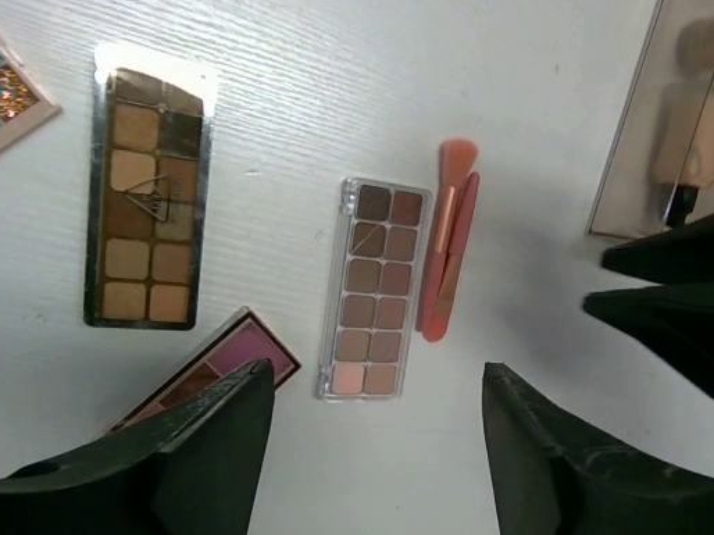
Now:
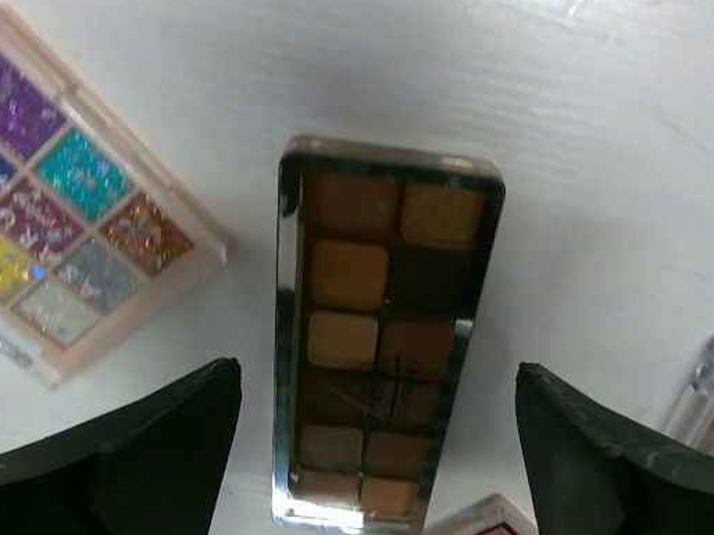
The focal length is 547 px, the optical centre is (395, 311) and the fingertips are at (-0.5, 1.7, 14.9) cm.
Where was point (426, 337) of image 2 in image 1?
[185, 169]
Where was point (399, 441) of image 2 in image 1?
[173, 251]
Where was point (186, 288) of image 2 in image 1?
[30, 130]
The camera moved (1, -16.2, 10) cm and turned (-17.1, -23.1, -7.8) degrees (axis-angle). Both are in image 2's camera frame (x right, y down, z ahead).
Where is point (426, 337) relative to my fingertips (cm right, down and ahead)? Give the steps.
In image 1: (185, 169)
Lens distortion: small
Corrected for the turn = (185, 169) rotated by (17.1, 23.1, 7.8) degrees = (438, -26)
Parallax in y = -26 - 337 = -363 px
Pixels from centre = -26 - 311 = -337 px
Depth = (focal length * move down - pixels from centre * move ahead) / parallax = (547 * (-16.2) - (-337) * 10) / (-363) = (-8861.4 - (-3370)) / (-363) = -5491.4 / (-363) = 15.1 cm
Right of the camera = (x - centre x) * depth / focal length = (426 - 395) * 15.1 / 547 = 0.9 cm
Down from the camera = (y - centre y) * depth / focal length = (337 - 311) * 15.1 / 547 = 0.7 cm
Offset = (right, down, depth) - fingertips = (0.9, 0.7, 15.1) - (-0.5, 1.7, 14.9) = (1.4, -1.0, 0.2) cm
Between the fingers? maybe
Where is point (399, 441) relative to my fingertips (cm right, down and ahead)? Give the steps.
In image 1: (173, 251)
Lens distortion: small
Corrected for the turn = (173, 251) rotated by (17.1, 23.1, 7.8) degrees = (419, 69)
Parallax in y = 69 - 441 = -372 px
Pixels from centre = 69 - 311 = -242 px
Depth = (focal length * move down - pixels from centre * move ahead) / parallax = (547 * (-16.2) - (-242) * 10) / (-372) = (-8861.4 - (-2420)) / (-372) = -6441.4 / (-372) = 17.3 cm
Right of the camera = (x - centre x) * depth / focal length = (399 - 395) * 17.3 / 547 = 0.1 cm
Down from the camera = (y - centre y) * depth / focal length = (441 - 311) * 17.3 / 547 = 4.1 cm
Offset = (right, down, depth) - fingertips = (0.1, 4.1, 17.3) - (-0.5, 1.7, 14.9) = (0.6, 2.4, 2.4) cm
Between the fingers? no
